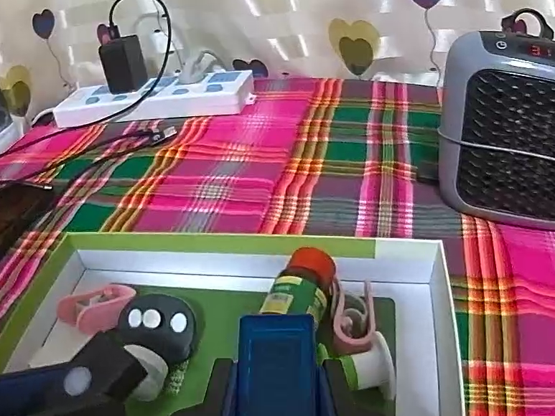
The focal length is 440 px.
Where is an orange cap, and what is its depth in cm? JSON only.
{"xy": [305, 257], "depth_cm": 24.0}
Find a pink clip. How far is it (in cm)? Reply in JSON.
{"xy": [94, 313], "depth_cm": 22.4}
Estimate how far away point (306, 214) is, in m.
0.318
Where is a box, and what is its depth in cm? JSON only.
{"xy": [405, 270], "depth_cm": 24.9}
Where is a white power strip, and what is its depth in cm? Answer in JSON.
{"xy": [222, 92], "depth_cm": 44.4}
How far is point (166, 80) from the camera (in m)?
0.497
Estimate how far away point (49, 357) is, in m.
0.216
